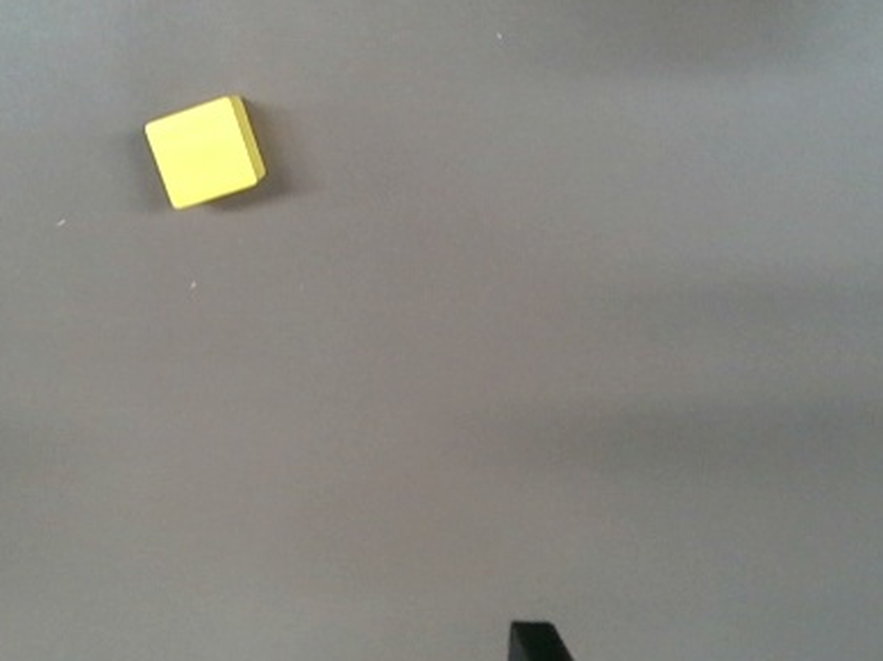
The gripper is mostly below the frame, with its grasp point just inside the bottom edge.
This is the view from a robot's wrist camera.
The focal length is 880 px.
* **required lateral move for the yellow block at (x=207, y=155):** Left
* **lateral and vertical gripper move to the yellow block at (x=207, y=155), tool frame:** 1.8 inches to the left, then 4.5 inches up
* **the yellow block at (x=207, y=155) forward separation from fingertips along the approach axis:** 13.2 inches
